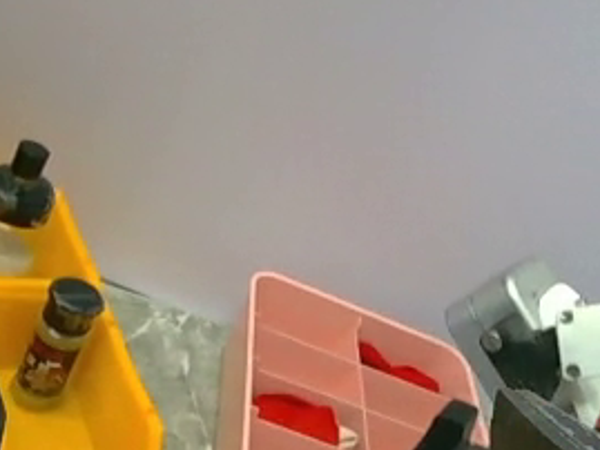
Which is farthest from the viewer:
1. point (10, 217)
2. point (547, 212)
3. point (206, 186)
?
point (547, 212)

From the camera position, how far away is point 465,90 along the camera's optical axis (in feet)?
2.539

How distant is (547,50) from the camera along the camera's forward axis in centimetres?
76.2

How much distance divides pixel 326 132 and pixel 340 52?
0.074 metres

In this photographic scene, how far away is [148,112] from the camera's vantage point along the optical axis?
0.756 meters

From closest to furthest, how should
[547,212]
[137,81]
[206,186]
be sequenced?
[137,81]
[206,186]
[547,212]

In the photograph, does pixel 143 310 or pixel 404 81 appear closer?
pixel 404 81

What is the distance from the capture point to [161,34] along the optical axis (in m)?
0.720

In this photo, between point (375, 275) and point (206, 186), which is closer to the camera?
point (206, 186)

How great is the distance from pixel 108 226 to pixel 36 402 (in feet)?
0.692

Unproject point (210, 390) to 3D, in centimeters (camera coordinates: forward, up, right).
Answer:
(77.4, -14.9, -8.0)

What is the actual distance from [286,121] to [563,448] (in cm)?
67.5

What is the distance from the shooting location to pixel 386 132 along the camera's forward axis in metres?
0.789

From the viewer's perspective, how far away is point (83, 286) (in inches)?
24.90

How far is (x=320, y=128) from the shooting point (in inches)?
30.71

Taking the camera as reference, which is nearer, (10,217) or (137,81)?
(10,217)

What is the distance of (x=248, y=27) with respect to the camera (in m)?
0.724

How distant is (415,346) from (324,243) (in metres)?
0.137

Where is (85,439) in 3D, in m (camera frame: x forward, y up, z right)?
(0.655, -0.165, -0.164)

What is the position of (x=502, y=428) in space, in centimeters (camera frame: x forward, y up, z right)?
(14.0, -3.3, 3.3)

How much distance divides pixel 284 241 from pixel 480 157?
0.199 metres

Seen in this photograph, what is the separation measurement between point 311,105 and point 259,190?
0.094 metres

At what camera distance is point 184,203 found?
2.655ft
